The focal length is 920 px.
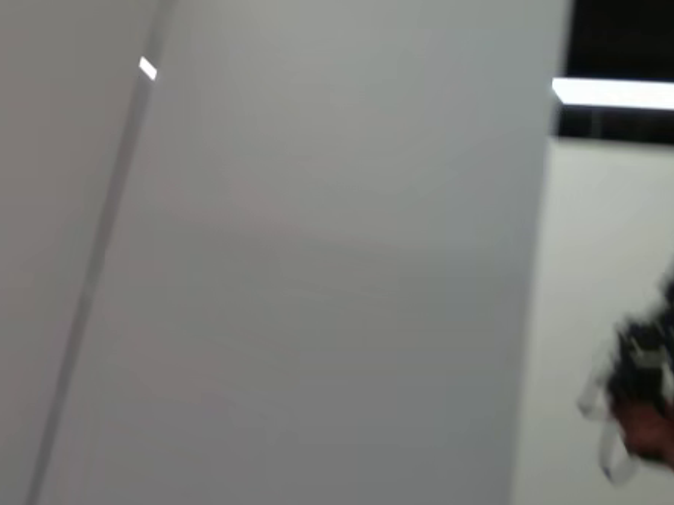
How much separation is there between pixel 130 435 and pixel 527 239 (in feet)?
1.19

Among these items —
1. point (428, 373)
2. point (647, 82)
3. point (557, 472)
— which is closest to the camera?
point (428, 373)

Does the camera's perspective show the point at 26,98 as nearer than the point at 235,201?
Yes

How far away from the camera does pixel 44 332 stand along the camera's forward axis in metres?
0.70

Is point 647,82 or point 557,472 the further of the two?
point 647,82

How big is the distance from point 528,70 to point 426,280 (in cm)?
20.9

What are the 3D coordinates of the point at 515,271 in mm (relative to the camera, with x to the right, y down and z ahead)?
(144, 16, 764)

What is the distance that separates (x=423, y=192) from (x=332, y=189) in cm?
7.7

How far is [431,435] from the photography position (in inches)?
28.82

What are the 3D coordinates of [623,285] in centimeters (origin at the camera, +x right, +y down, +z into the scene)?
(64.4, 7.6, 213.9)

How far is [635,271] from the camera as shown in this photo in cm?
215.0

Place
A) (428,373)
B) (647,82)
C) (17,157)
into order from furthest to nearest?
(647,82) → (428,373) → (17,157)

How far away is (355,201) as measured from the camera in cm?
78.6

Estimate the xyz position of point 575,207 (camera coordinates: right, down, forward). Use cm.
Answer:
(54.9, -10.2, 218.8)

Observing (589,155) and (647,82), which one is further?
(647,82)

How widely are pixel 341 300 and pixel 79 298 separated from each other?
21.7 cm

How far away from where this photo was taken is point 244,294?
76.7cm

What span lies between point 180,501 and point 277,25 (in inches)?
16.91

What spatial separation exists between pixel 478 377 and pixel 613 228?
1.54 m

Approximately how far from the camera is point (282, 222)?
78.5 centimetres

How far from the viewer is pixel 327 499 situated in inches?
28.24

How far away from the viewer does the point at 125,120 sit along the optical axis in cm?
81.2

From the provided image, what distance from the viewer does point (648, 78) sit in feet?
11.56
